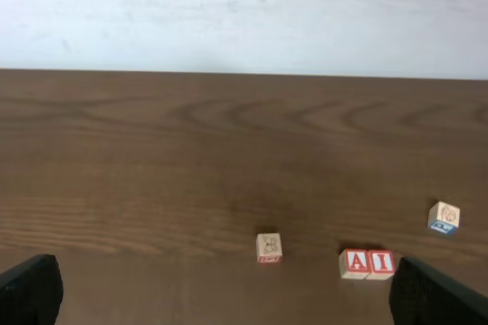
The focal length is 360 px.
To fit around the red-white block at (355, 270), the fingers should spread 4 centimetres.
From where the picture was taken, the red-white block at (355, 270) is about 46 centimetres away.
